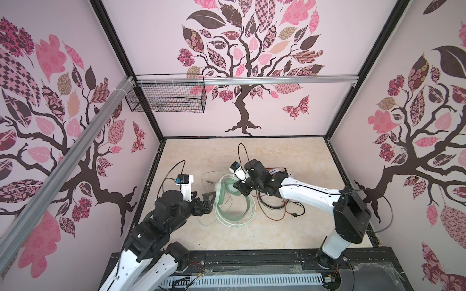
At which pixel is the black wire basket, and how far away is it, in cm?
(167, 93), 95.8 cm
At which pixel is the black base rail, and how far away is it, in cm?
(385, 273), 73.3 cm
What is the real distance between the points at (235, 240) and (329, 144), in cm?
92.4
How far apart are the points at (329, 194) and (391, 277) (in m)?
0.587
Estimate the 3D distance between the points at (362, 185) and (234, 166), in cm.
74.7
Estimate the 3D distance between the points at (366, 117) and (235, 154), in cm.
74.3
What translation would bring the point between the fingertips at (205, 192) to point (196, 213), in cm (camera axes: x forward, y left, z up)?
-9.5, 1.0, -4.7
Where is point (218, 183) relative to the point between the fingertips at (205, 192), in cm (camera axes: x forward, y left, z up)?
11.0, -3.9, 1.7
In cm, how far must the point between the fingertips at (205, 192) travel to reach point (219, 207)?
12.5
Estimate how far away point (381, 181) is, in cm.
83.8
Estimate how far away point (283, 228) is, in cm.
85.3
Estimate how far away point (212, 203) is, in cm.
62.5
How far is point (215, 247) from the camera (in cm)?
79.9
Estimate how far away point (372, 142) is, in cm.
88.4
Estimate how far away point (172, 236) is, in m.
0.828
